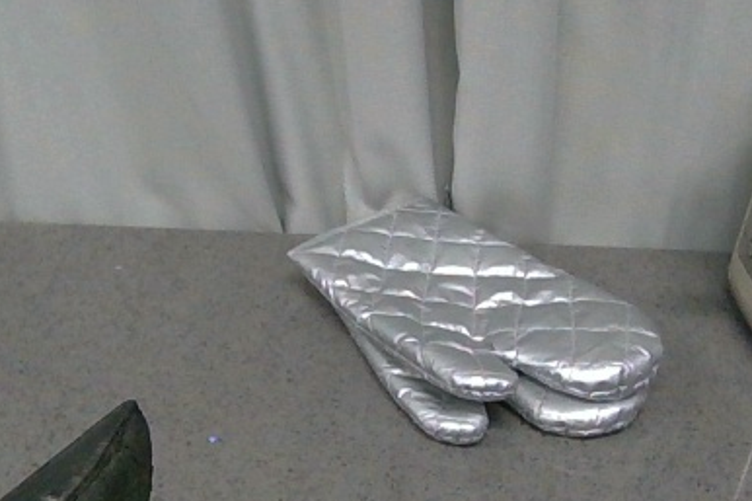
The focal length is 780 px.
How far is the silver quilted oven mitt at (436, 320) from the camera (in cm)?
58.1
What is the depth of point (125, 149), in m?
0.68
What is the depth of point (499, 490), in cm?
46.2
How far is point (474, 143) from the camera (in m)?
0.64
